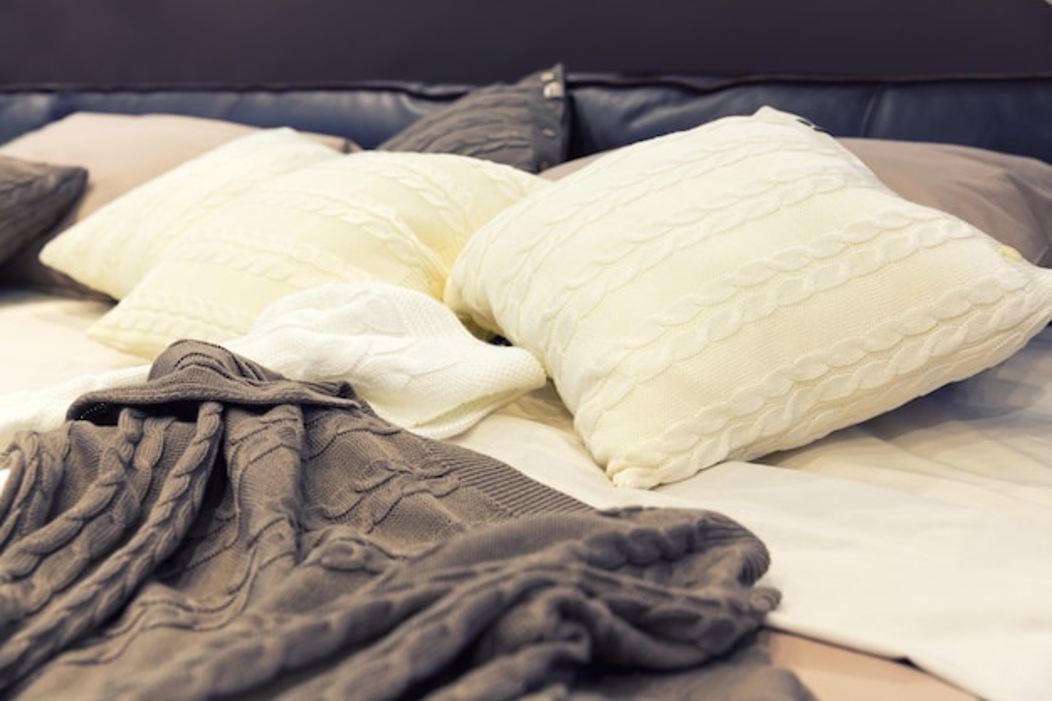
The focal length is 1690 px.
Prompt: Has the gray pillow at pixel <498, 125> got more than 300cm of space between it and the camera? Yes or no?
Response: no

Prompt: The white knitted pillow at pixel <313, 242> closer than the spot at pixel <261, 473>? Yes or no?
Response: no

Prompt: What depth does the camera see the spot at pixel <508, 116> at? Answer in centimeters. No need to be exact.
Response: around 218cm

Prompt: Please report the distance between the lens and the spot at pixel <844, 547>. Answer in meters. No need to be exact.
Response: around 1.41m

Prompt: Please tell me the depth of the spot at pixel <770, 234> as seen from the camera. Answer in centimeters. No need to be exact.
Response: around 158cm

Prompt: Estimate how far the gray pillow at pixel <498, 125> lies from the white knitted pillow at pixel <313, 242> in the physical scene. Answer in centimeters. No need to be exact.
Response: around 39cm

